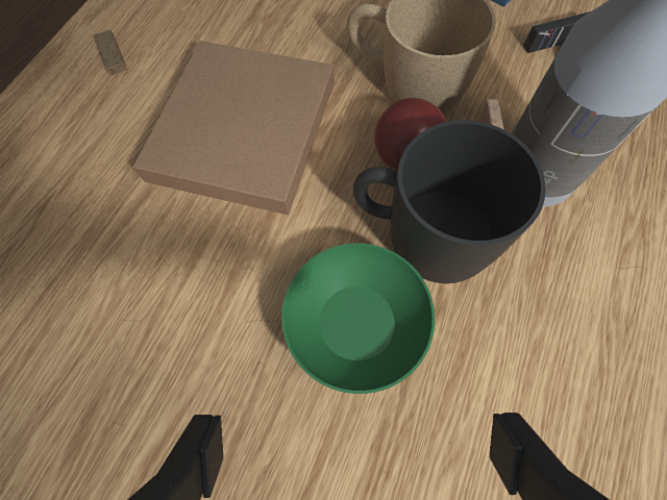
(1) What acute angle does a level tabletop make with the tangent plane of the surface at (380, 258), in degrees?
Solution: Around 57 deg
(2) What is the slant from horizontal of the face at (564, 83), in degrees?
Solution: Around 90 deg
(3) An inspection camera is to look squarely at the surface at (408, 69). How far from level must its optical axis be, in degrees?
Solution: Around 2 deg
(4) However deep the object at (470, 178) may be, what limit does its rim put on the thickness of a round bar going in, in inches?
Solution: Around 3in
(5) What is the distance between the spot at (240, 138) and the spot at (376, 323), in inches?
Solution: Around 7in
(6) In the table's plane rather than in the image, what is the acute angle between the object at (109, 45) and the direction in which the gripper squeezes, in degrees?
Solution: Around 64 deg
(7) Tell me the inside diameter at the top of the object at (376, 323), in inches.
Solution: Around 4in
